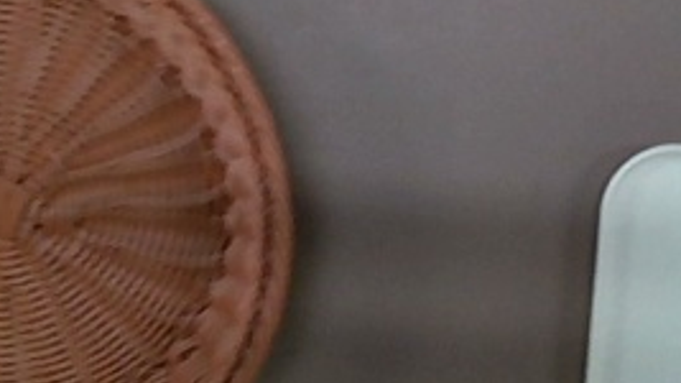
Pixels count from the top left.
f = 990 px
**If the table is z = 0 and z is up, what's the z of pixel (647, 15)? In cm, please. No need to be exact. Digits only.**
0

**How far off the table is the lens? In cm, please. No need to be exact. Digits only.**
49

